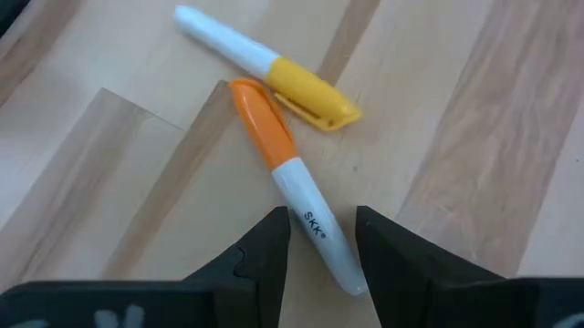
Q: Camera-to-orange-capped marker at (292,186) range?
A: about 0.093 m
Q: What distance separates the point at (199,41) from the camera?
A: about 0.109 m
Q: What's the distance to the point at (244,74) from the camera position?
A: about 0.106 m
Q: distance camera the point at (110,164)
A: about 0.102 m
